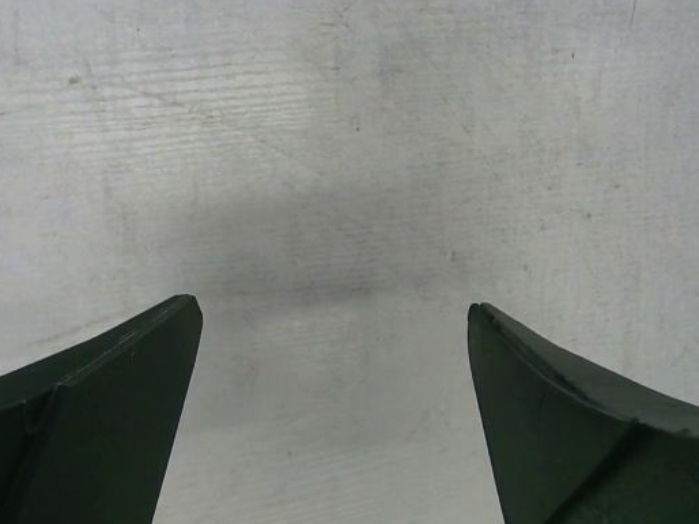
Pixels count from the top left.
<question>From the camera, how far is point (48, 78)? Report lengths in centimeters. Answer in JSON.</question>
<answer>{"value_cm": 20.2}</answer>
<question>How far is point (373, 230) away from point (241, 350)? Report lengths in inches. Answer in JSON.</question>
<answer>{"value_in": 3.1}</answer>
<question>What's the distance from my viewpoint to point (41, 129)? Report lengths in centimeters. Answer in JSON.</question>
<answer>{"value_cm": 20.5}</answer>
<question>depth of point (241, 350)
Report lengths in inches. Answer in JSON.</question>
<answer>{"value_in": 9.2}</answer>
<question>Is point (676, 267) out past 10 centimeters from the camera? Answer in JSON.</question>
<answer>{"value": true}</answer>
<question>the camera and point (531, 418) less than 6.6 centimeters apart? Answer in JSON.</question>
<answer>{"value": false}</answer>
